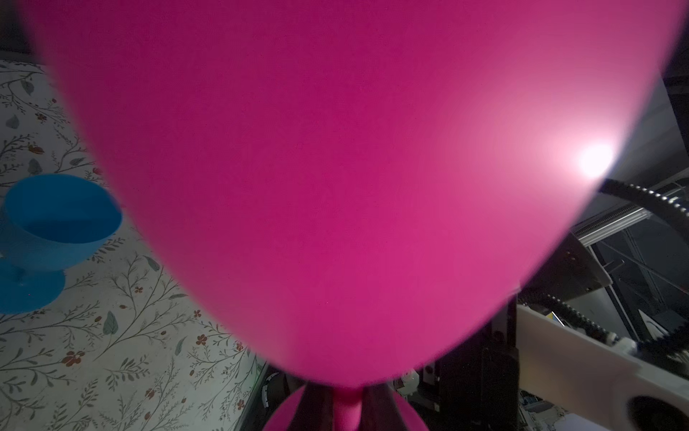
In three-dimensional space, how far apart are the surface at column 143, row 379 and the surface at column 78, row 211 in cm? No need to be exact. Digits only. 24
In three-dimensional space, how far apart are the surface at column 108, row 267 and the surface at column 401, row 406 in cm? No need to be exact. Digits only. 50
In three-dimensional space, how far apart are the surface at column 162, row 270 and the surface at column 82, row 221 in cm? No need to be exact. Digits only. 17
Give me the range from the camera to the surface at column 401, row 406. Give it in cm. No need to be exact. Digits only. 9
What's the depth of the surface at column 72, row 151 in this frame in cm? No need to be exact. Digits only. 43
